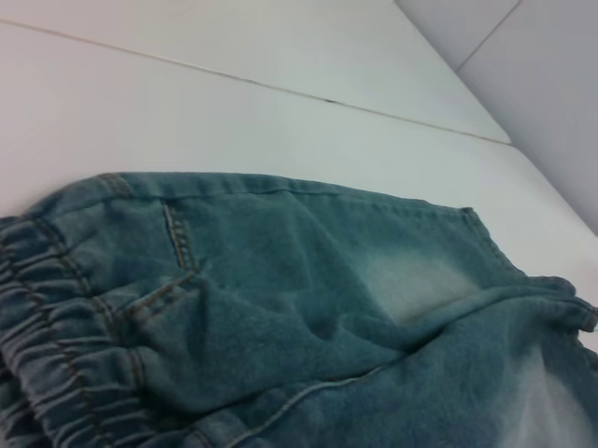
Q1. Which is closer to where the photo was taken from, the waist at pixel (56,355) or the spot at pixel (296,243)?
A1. Closer: the waist at pixel (56,355)

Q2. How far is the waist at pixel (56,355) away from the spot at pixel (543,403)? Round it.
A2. About 32 cm.

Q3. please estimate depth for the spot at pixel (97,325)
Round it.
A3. About 24 cm.

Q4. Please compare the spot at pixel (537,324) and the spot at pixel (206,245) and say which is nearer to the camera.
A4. the spot at pixel (206,245)

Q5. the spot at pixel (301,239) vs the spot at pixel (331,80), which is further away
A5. Probably the spot at pixel (331,80).

